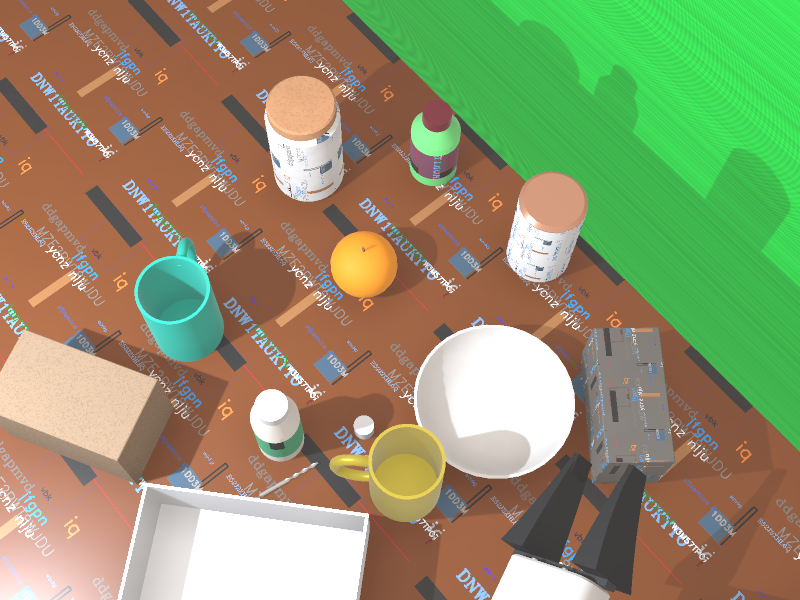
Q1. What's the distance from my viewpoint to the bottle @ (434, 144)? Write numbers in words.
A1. one hundred twelve centimetres

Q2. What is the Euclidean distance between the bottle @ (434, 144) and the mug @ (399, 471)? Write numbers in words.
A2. thirty-three centimetres

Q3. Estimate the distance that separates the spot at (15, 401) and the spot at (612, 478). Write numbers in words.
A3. fifty-six centimetres

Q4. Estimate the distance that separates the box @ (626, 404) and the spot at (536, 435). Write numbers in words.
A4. ten centimetres

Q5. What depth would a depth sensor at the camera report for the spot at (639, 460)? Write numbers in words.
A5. one hundred centimetres

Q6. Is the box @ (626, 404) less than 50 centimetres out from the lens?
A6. no

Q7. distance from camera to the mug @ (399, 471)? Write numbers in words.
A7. one hundred seven centimetres

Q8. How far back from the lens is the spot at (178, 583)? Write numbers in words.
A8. one hundred two centimetres

